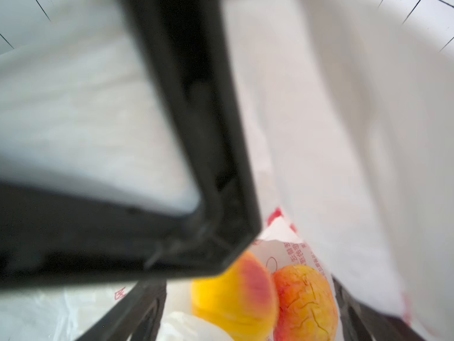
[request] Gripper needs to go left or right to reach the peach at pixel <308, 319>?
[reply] Right.
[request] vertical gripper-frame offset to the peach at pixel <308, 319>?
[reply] Down by 5.0 cm.
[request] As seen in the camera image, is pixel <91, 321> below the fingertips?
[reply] Yes.
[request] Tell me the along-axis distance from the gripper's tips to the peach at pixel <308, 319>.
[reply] Approx. 0.8 cm.
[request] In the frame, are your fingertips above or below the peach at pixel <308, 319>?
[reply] Above.
